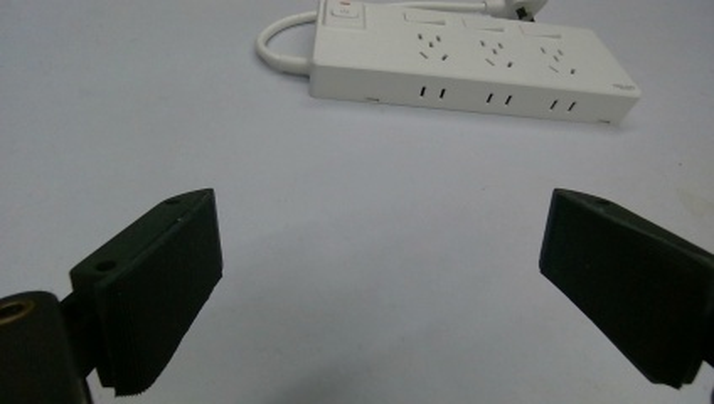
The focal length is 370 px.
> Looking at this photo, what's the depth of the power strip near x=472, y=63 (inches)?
It's 9.2 inches away.
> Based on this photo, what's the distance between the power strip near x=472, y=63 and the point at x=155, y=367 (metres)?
~0.234 metres
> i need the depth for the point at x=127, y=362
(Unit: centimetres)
The camera is 6.3 centimetres from the point at x=127, y=362.
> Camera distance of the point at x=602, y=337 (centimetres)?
Around 15.7 centimetres.
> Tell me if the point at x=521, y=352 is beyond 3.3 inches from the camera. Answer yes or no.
Yes.
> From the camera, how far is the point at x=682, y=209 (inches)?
Looks like 8.2 inches.
